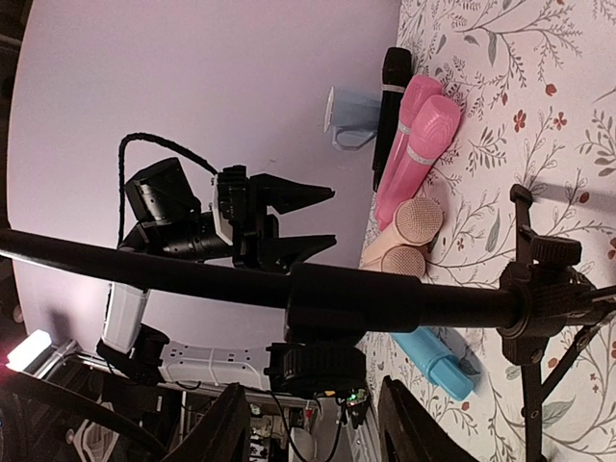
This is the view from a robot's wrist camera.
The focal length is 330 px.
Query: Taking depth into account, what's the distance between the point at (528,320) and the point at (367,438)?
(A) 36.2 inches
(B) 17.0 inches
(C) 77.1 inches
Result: (B)
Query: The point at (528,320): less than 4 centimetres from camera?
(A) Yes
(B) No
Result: (B)
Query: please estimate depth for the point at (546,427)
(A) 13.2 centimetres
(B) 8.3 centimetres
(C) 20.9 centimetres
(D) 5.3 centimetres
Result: (A)
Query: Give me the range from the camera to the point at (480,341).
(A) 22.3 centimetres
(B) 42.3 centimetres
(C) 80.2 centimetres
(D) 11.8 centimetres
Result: (A)
